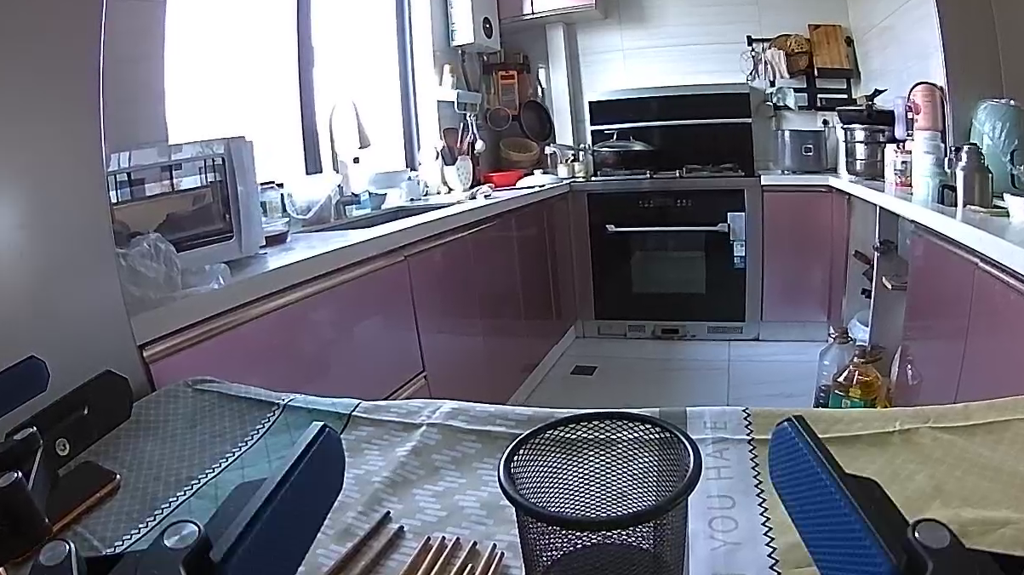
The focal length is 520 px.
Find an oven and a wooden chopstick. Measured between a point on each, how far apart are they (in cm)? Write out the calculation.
Oven: at (670, 247), depth ~ 241.0 cm
Wooden chopstick: at (334, 570), depth ~ 26.1 cm
Offset in the image plane ~ 76.0 cm
Depth offset = 241.0 - 26.1 = 214.9 cm
Straight-line distance = sqrt(offset in the image plane**2 + depth offset**2) = sqrt(76.0**2 + 214.9**2) = 227.9 cm
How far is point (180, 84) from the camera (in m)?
1.147
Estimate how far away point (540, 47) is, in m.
2.834
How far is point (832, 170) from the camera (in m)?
2.245
